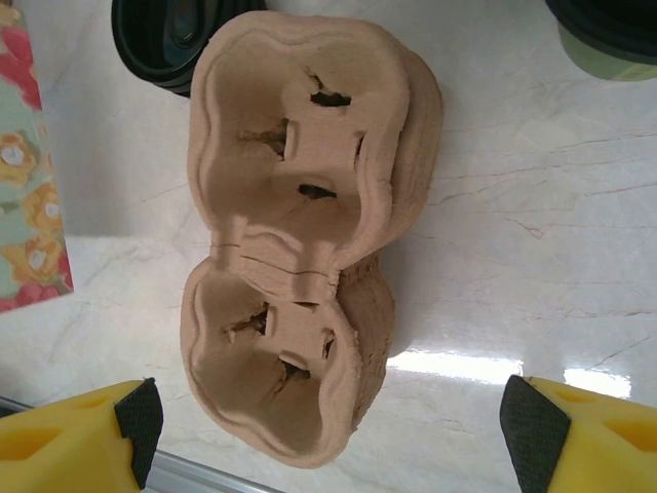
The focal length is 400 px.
Q: Which direction, as seen by the camera, would carry the black plastic lid @ column 619, row 28 away from the brown pulp cup carrier @ column 318, row 113 rather than toward it: left or right?
A: right
Q: Which direction, left or right, must x grow across the image so that the black plastic lid @ column 619, row 28 gets a smaller x than the brown pulp cup carrier @ column 318, row 113?
A: left
Q: With one ping from a sonar on the camera, would it pick up the echo off the brown pulp cup carrier @ column 318, row 113 before the one off the black plastic lid @ column 619, row 28?
A: no
